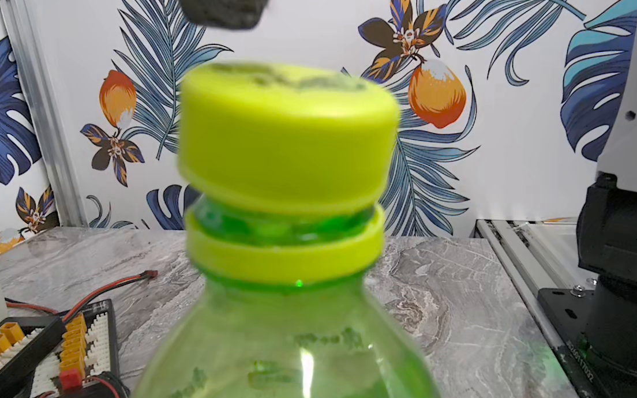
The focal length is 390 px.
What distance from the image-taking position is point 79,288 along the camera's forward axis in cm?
42.3

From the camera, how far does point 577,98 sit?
1.833 ft

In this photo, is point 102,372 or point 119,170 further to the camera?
point 119,170

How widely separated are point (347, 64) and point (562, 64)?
281mm

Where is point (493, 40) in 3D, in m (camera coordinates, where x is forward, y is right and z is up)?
(0.551, 0.228, 0.193)

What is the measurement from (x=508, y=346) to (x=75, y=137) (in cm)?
73.6

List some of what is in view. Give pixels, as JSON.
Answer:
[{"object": "yellow-green cap", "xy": [286, 136]}]

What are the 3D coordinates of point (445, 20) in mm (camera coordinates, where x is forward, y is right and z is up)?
(552, 165, 219)

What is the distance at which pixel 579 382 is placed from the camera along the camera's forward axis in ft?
0.98

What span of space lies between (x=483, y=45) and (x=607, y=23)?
144 millimetres

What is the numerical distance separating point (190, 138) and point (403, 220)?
59.7 centimetres

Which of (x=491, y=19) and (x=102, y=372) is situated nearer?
(x=102, y=372)

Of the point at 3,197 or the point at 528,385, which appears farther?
the point at 3,197

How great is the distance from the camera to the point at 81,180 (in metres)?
0.71

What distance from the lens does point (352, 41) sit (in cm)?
57.5

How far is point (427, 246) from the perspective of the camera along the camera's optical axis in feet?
1.72

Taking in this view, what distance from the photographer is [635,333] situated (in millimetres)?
284

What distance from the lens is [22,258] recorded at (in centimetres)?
49.9
